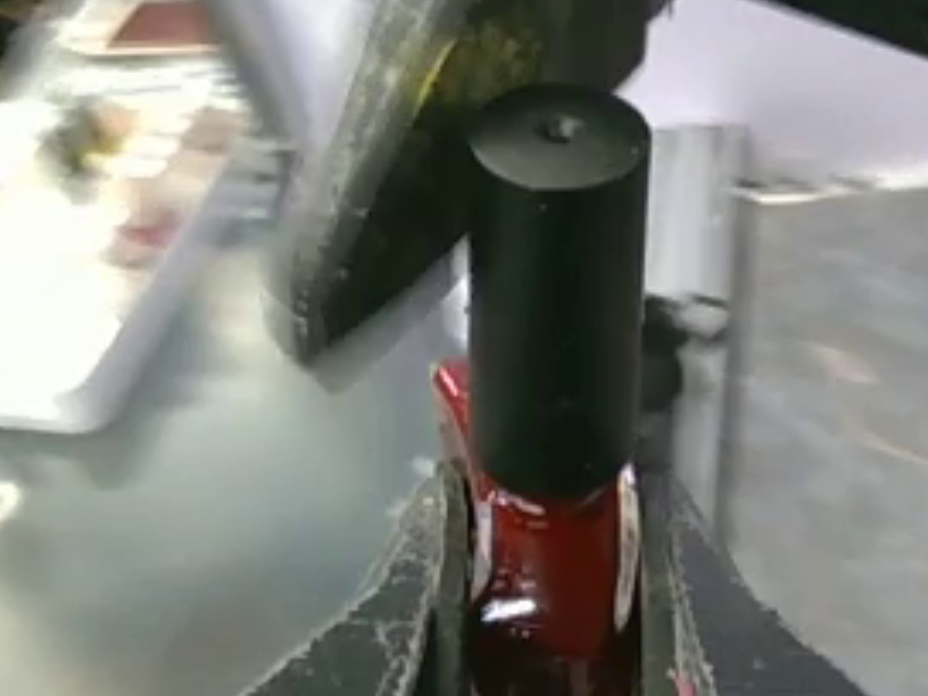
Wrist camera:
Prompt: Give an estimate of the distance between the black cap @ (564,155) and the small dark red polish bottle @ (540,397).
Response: Roughly 2.2 centimetres

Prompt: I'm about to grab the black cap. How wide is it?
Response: Roughly 1.4 centimetres

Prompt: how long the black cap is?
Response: Roughly 3.7 centimetres

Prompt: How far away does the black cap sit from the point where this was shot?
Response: Roughly 10.3 centimetres

